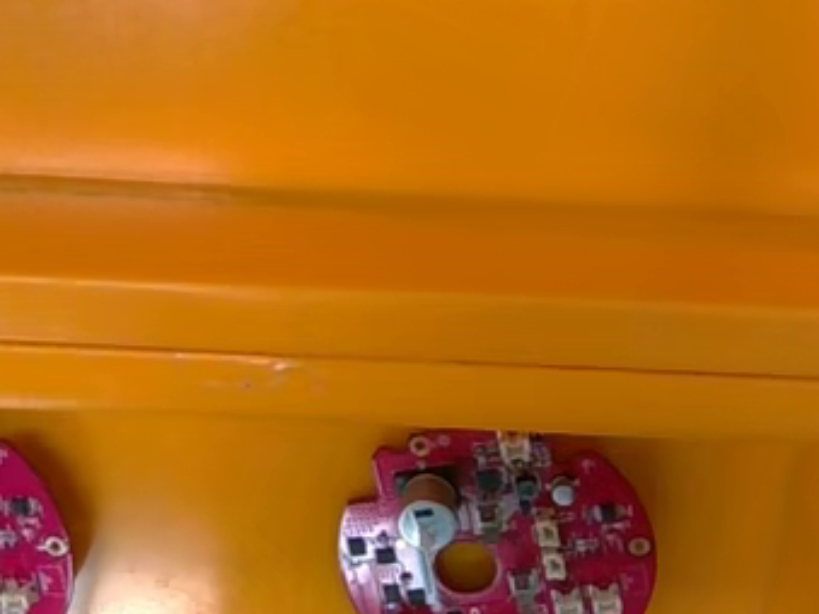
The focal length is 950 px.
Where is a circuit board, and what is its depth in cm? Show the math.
Pixel: (445, 552)
Endpoints: (341, 559), (655, 559)
Size in pixels = 655 − 341 = 314 px
Real size ≈ 9.1 cm
Depth = focal length × real size ÷ size in pixels = 950 × 9.1 ÷ 314 = 27.5 cm
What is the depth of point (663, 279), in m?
0.209
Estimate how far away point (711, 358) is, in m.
0.199
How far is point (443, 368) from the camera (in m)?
0.198
